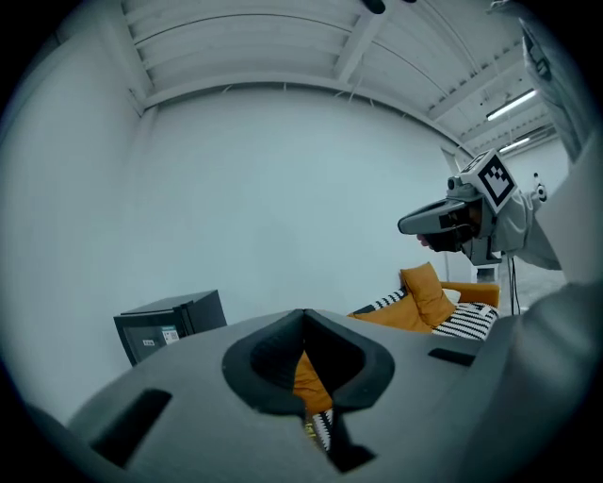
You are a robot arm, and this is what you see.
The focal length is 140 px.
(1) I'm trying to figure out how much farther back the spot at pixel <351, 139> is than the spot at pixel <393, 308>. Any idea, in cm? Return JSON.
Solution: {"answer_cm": 30.6}
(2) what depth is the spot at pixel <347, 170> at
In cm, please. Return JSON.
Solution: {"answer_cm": 100.4}
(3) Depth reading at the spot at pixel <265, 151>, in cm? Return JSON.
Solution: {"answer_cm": 88.3}
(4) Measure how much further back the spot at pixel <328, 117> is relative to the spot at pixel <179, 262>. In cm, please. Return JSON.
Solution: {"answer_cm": 38.9}
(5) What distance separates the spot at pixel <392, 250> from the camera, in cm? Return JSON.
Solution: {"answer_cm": 100.3}
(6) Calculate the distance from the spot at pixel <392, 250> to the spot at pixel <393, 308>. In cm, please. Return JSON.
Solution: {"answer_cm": 44.4}
